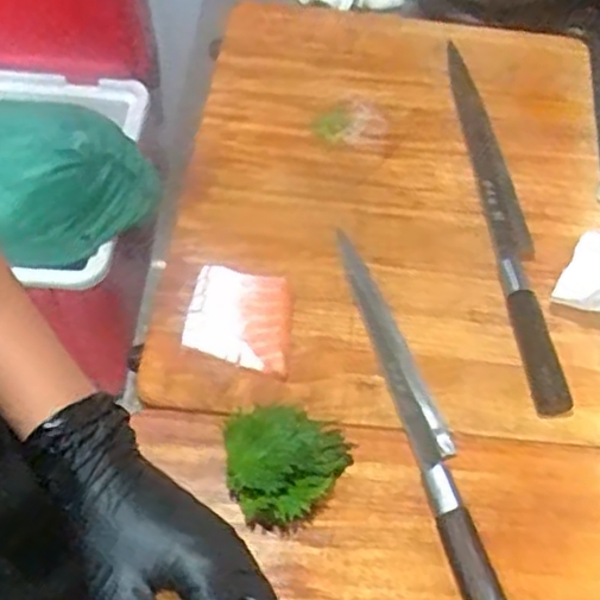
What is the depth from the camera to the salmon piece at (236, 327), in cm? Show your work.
Opposite edges: (186, 311), (290, 331)
Real size across the line of sight ≈ 8.4 cm
Apparent size = √((290 − 186)² + (331 − 311)²) = 106 px
Focal length ≈ 780 px
Depth = focal length × real size ÷ apparent size = 780 × 8.4 ÷ 106 = 61.8 cm
